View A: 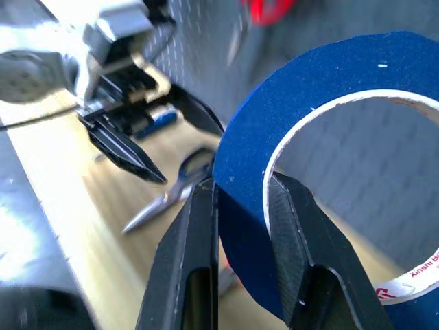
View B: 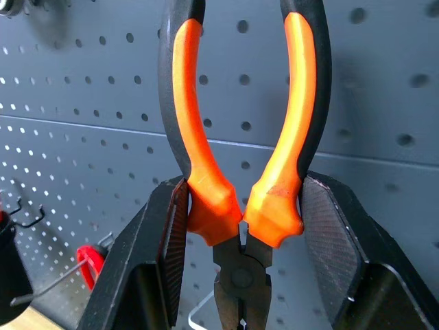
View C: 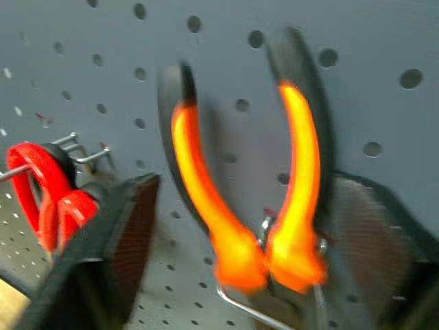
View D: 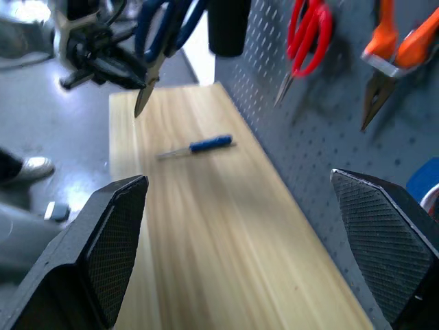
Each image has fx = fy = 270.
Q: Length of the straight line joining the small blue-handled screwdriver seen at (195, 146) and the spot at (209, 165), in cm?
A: approx. 5.2cm
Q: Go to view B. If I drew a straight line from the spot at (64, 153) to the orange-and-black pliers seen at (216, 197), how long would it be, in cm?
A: approx. 21.6cm
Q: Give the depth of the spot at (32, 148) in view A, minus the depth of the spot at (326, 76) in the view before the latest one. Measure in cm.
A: 30.5cm
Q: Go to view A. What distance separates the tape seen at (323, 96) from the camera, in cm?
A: approx. 9.6cm
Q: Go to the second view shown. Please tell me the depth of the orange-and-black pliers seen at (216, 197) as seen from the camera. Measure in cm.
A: approx. 8.6cm
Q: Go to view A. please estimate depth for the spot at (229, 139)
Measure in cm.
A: approx. 9.8cm
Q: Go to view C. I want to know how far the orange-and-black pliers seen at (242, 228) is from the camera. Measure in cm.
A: approx. 11.2cm
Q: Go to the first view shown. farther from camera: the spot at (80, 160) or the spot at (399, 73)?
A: the spot at (80, 160)
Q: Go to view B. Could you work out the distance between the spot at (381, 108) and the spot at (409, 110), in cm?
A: approx. 1.1cm
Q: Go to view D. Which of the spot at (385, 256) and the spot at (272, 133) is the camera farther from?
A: the spot at (272, 133)
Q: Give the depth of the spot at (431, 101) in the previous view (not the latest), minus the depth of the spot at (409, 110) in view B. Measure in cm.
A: -2.8cm
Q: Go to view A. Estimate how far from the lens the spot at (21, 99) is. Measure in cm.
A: approx. 25.9cm
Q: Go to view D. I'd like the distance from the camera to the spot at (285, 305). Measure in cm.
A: approx. 32.5cm
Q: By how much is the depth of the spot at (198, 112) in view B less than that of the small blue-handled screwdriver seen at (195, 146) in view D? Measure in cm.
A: 44.5cm
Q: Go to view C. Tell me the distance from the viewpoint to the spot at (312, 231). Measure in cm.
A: approx. 9.9cm
